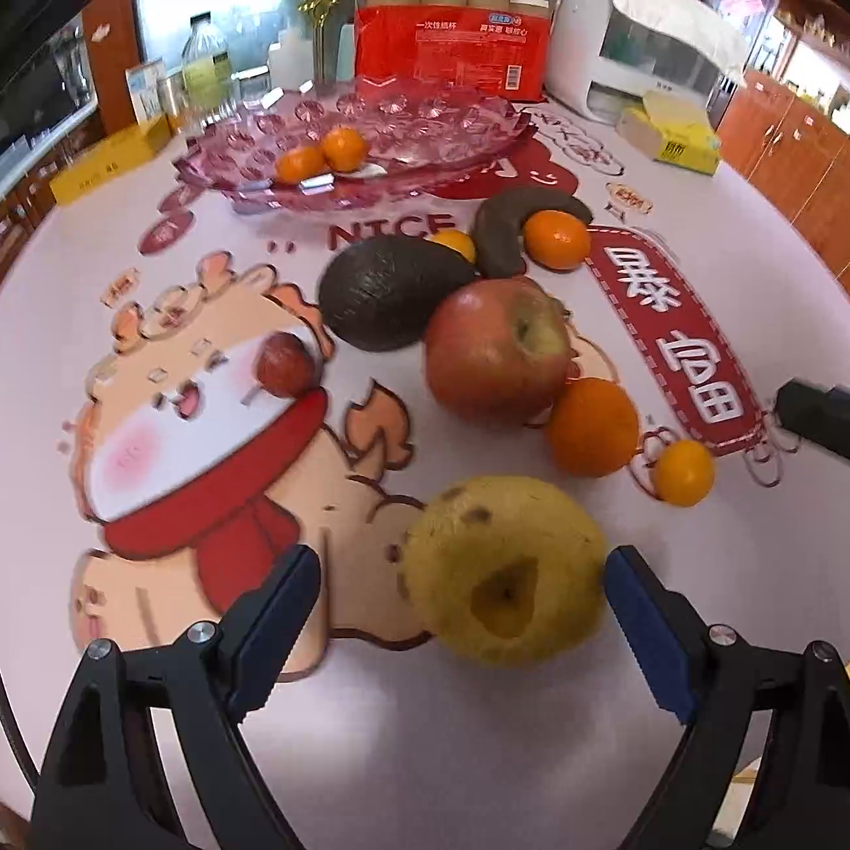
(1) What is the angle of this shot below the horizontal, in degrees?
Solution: 63
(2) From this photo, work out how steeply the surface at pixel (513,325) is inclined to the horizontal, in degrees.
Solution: 24
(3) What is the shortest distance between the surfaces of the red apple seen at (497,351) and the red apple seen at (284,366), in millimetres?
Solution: 55
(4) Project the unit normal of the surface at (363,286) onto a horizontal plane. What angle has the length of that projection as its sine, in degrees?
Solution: 31
